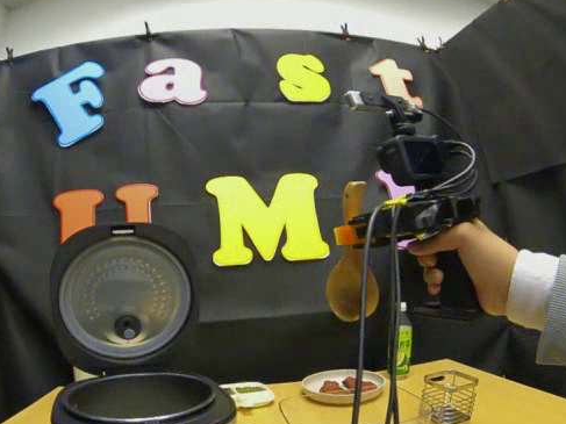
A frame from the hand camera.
Give me the range from the camera to the point at <41, 257>. Give it in inches. Leave out the unit. -> 34.2
How much distance separates the camera from the point at <76, 13>? Give it in inches. Leave out the unit. -> 58.7
Estimate depth: the point at <113, 180>. Give it in inches. Leave out the unit. -> 38.9
What distance separates the point at <351, 56> from the camera? Give it in inches. Leave out the unit. -> 50.0
Is the distance from the camera to the point at <234, 393> smaller than the distance from the camera to the point at <263, 133>? -> yep
Depth reading at the point at <220, 192>? Give it in inches. Leave out the unit. -> 40.7
distance from the point at <263, 133> to the point at <220, 192>? Give it in inches. Leave out the unit. -> 10.2
